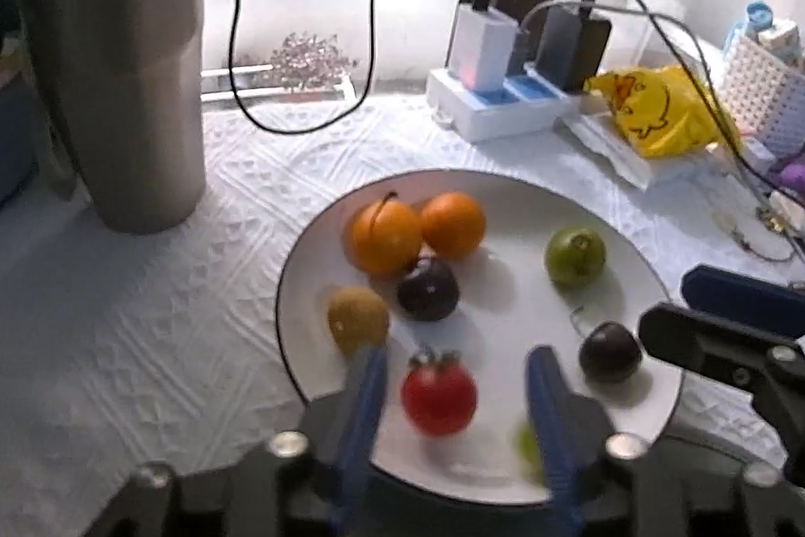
<question>Where along the depth axis is the small red round tomato near x=438, y=401, counting from the camera? No need to be exact. Write numbers in words.</question>
<answer>one hundred forty-three millimetres</answer>
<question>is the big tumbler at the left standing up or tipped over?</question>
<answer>standing upright</answer>
<question>Would the small red round tomato near x=438, y=401 go between two walls 58 millimetres apart?</question>
<answer>yes</answer>
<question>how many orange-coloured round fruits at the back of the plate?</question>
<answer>two</answer>
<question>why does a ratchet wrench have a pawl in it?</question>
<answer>The pawl lets the handle swing back freely while driving the fastener in only one direction.</answer>
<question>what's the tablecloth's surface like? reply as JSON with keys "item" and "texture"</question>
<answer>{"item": "tablecloth", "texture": "raised woven geometric pattern"}</answer>
